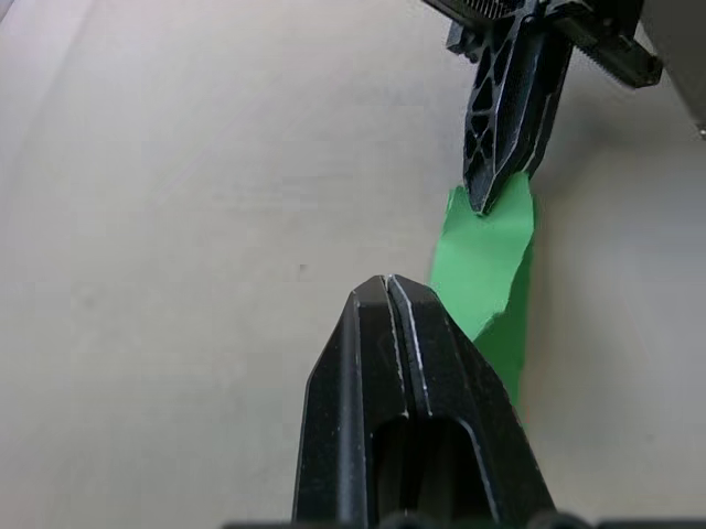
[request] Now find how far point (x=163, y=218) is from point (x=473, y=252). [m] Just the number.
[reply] 0.140
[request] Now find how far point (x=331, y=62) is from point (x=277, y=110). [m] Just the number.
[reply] 0.046
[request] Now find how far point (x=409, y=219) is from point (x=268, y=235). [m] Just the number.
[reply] 0.062
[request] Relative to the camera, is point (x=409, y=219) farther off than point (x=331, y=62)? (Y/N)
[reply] N
